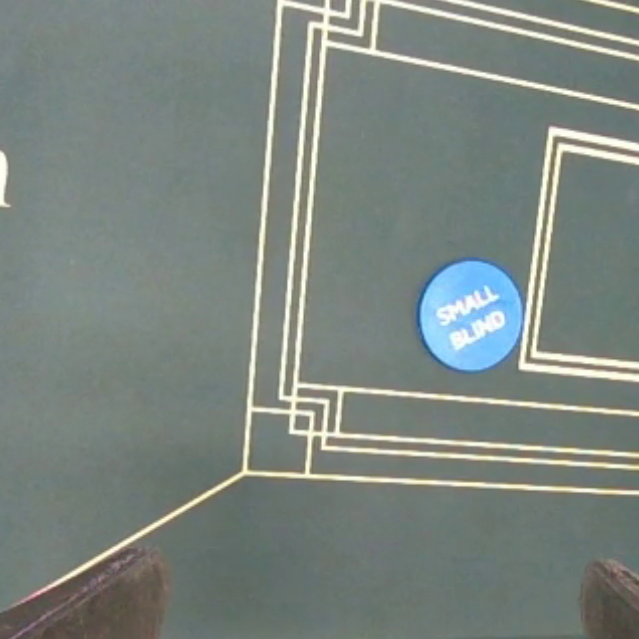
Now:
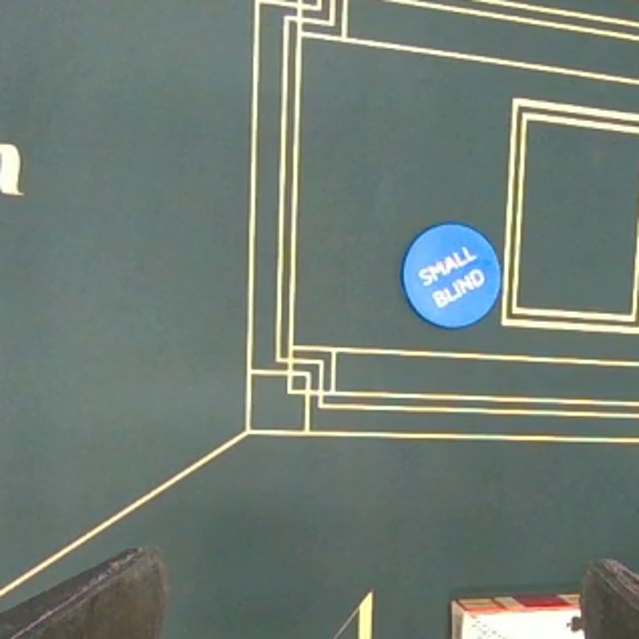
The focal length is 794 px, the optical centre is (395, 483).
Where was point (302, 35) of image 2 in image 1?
[327, 44]
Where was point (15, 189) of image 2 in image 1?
[1, 200]
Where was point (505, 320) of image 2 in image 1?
[523, 365]
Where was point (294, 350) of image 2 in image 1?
[298, 388]
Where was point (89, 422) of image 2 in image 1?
[74, 457]
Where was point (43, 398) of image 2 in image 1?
[24, 430]
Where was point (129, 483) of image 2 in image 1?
[115, 522]
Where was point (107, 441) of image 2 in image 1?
[93, 477]
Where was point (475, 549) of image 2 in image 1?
[474, 600]
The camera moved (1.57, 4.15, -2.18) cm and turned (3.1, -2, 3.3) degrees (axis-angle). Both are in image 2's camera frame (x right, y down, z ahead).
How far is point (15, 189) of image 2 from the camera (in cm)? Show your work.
In image 1: (1, 200)
Lens distortion: small
With the camera's turn undone = (1, 200) rotated by (-3.1, 2, -3.3) degrees = (27, 273)
Shift in y = 273 - 189 = 84 px
Pixels from centre = 273 - 483 = -210 px
Depth = (focal length * move down - pixels from centre * move ahead) / shift = (794 * 4.15 - (-210) * (-2.18)) / 84 = (3295.1 - 457.8) / 84 = 2837.3 / 84 = 33.8 cm
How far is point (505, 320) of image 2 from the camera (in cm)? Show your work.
In image 1: (523, 365)
Lens distortion: small
With the camera's turn undone = (523, 365) rotated by (-3.1, 2, -3.3) degrees = (545, 400)
Shift in y = 400 - 320 = 80 px
Pixels from centre = 400 - 483 = -83 px
Depth = (focal length * move down - pixels from centre * move ahead) / shift = (794 * 4.15 - (-83) * (-2.18)) / 80 = (3295.1 - 180.94) / 80 = 3114.16 / 80 = 38.9 cm
